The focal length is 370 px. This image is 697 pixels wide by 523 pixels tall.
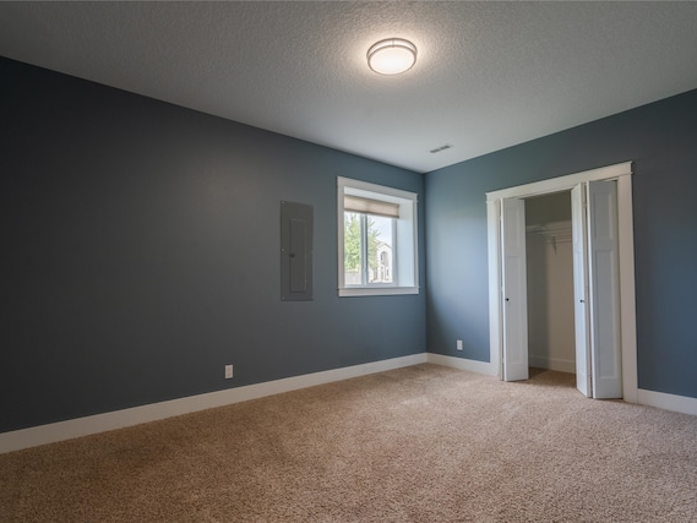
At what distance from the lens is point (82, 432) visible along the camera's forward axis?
2.69 metres

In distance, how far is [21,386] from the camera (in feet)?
8.25

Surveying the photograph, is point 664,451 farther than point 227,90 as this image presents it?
No

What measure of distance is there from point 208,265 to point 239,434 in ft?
4.73

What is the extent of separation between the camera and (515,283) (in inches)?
164

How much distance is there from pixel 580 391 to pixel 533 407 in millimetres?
771

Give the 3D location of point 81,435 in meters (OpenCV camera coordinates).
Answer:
(-1.88, 1.23, 2.69)

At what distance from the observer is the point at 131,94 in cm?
301

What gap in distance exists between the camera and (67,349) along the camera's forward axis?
8.80 ft

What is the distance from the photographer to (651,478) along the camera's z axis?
199 cm

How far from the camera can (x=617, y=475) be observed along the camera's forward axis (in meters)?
2.01

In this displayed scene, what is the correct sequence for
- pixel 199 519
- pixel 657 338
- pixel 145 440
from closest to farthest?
pixel 199 519
pixel 145 440
pixel 657 338

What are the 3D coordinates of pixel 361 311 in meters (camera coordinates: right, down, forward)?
(0.16, 0.59, 4.38)

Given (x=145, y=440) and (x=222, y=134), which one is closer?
(x=145, y=440)

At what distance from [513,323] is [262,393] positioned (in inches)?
109

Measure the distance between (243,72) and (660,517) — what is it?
11.4 ft

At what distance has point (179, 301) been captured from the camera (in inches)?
125

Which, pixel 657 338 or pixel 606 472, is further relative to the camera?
pixel 657 338

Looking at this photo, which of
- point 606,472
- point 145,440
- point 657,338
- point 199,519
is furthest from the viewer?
point 657,338

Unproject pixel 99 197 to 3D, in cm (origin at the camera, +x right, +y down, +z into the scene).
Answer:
(-187, -48, 285)

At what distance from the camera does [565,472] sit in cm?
206

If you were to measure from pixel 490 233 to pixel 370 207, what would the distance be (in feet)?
4.90

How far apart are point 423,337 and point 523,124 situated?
284 centimetres
